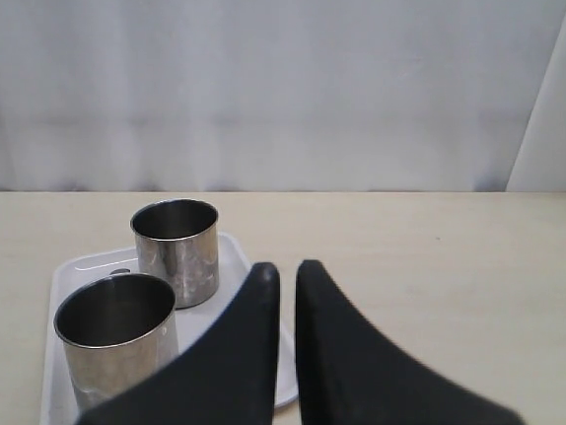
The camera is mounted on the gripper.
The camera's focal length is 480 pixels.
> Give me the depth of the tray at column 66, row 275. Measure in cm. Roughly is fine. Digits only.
51
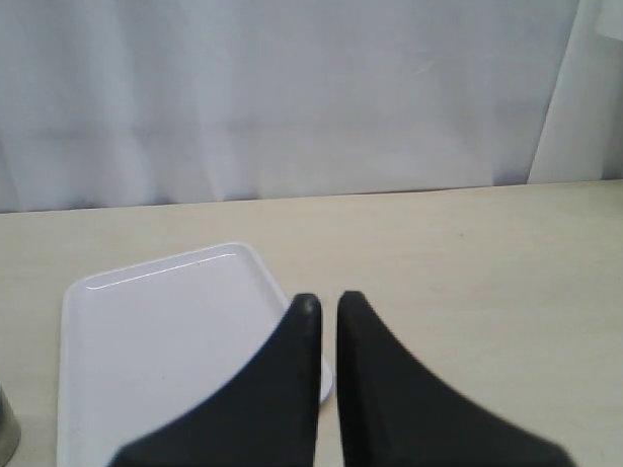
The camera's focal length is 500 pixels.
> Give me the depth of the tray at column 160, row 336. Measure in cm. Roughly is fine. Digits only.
46
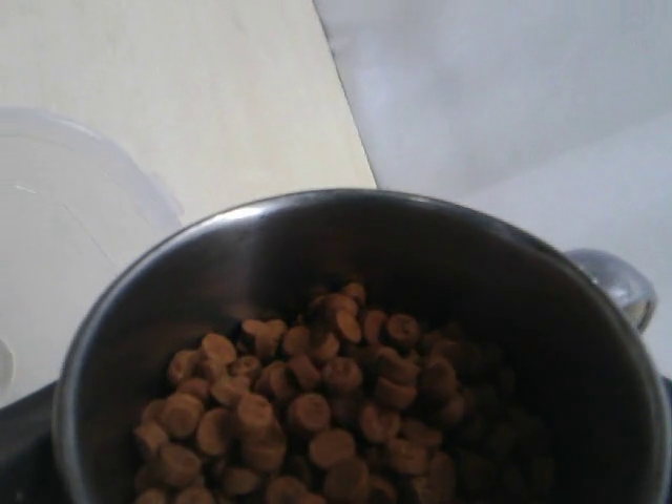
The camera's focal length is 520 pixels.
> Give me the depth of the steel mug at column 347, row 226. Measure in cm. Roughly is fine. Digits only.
12
